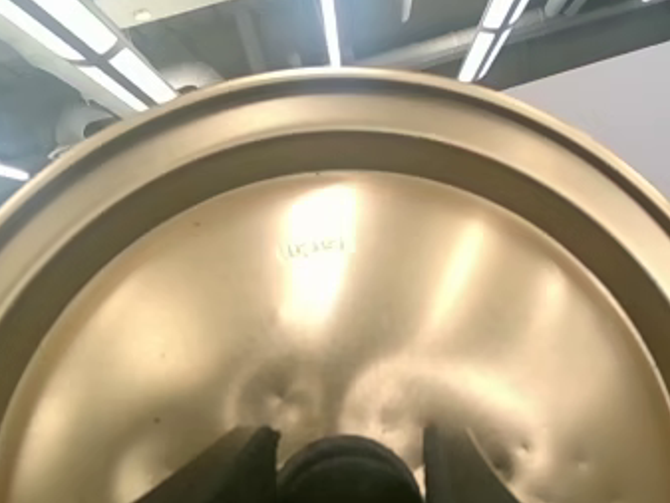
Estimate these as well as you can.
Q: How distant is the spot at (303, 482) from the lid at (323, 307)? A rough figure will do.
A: Looks like 4 centimeters.
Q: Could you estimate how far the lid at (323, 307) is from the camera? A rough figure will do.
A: I'd say 15 centimeters.
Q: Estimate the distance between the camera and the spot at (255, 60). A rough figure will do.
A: Its depth is about 457 centimeters.
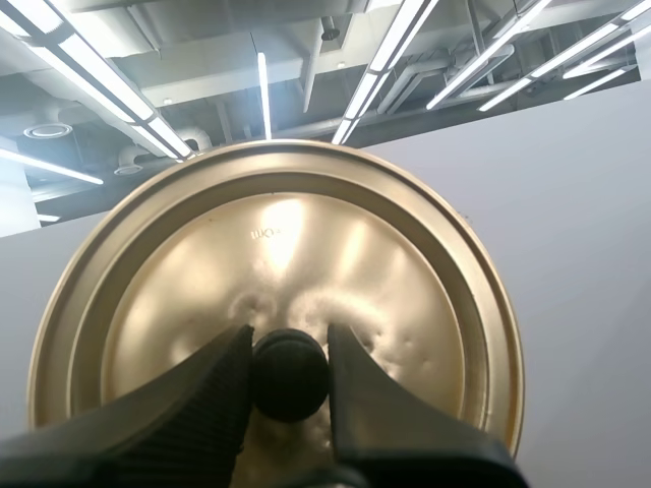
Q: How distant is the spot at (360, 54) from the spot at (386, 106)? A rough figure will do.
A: Looks like 92 centimeters.
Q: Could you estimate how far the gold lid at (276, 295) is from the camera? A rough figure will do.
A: I'd say 15 centimeters.
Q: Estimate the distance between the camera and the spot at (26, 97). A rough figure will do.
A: Its depth is about 289 centimeters.
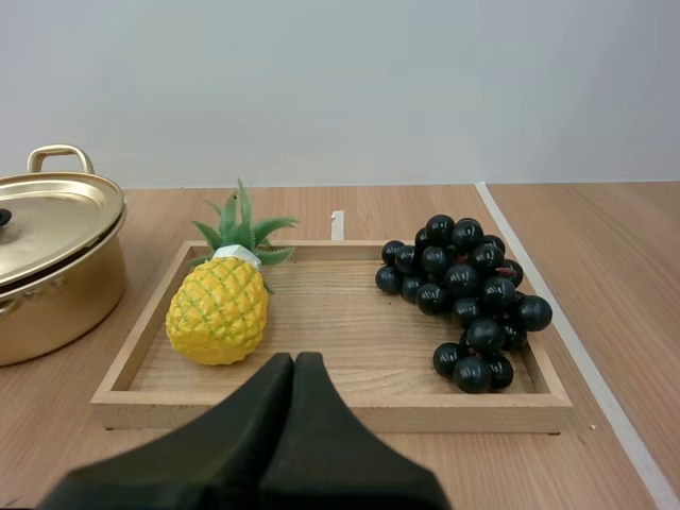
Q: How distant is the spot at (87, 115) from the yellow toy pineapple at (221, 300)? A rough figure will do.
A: Looks like 34 centimeters.
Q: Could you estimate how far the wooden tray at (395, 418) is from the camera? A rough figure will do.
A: I'd say 22 centimeters.
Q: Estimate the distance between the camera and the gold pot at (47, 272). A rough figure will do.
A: Its depth is about 25 centimeters.
